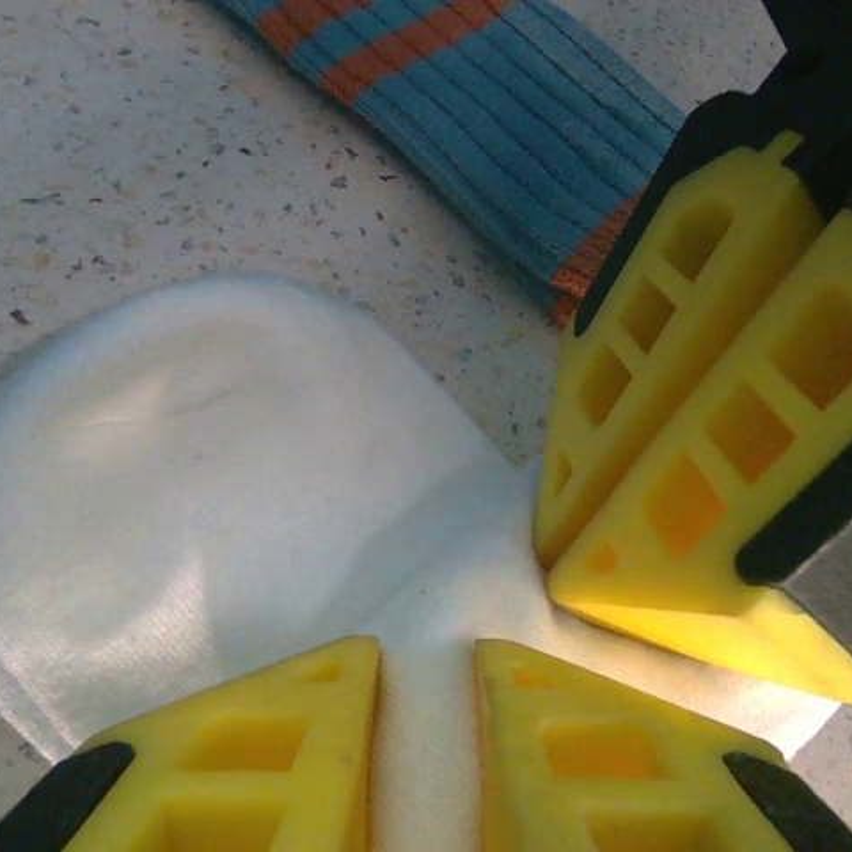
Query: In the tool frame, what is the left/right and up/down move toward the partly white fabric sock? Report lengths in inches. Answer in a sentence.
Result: Go 1.2 inches left and 0.7 inches up.
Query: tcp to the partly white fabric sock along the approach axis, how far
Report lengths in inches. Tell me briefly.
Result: Estimated 0.8 inches.
